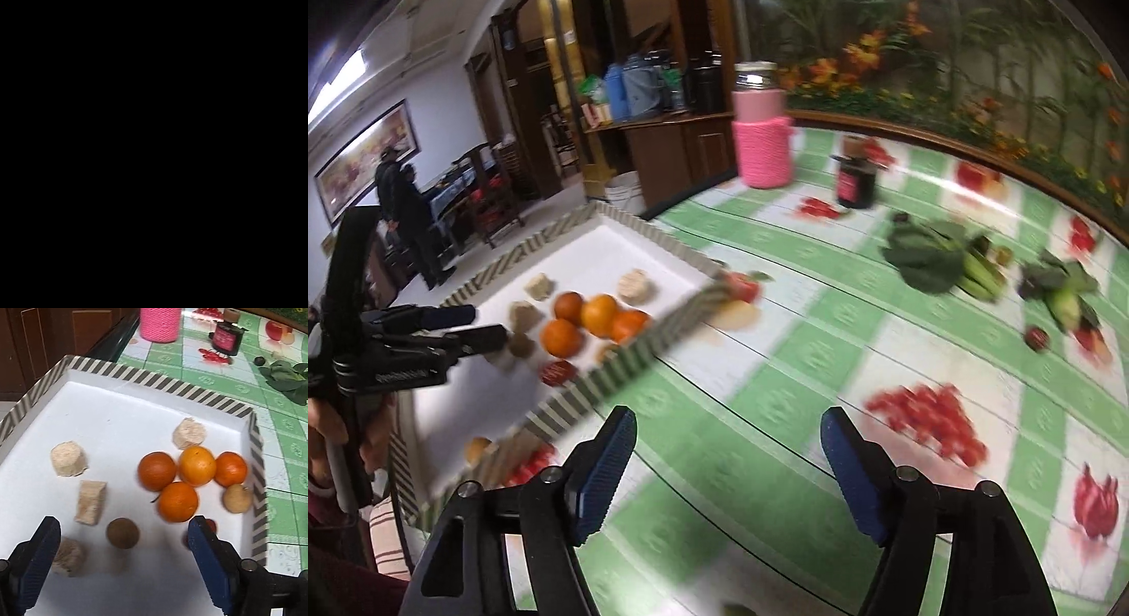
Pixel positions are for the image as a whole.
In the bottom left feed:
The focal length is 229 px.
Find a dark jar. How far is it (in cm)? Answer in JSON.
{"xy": [226, 337], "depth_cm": 35.4}
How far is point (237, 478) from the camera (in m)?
0.18
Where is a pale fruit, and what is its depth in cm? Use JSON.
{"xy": [237, 498], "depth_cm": 16.7}
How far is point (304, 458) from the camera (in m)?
0.22
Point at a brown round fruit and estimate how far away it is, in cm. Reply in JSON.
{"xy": [123, 532], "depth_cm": 14.9}
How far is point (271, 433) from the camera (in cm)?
24.8
